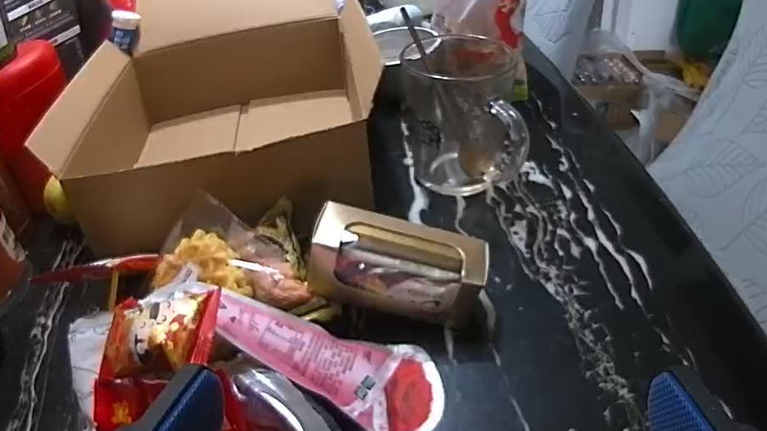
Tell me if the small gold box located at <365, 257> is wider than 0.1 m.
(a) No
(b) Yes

(a) No

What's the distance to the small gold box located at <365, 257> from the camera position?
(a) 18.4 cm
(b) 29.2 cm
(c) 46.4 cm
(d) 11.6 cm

(b) 29.2 cm

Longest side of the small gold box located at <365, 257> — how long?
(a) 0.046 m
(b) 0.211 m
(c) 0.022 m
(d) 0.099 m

(d) 0.099 m

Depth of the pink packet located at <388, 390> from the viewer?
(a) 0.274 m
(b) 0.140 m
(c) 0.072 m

(a) 0.274 m

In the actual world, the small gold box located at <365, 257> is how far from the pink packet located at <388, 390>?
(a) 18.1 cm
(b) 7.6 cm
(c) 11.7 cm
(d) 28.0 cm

(b) 7.6 cm

